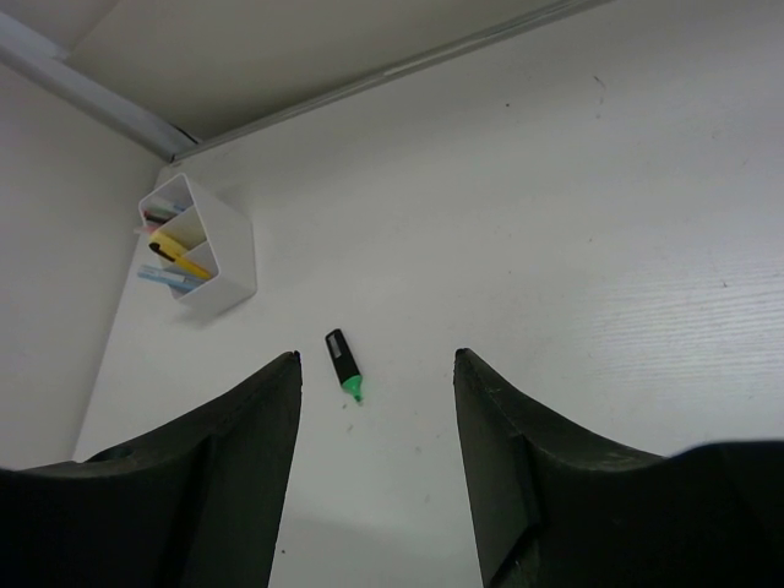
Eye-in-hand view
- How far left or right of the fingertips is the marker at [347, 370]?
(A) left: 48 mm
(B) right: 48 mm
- (A)
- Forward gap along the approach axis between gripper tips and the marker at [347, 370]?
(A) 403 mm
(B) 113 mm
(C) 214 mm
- (C)
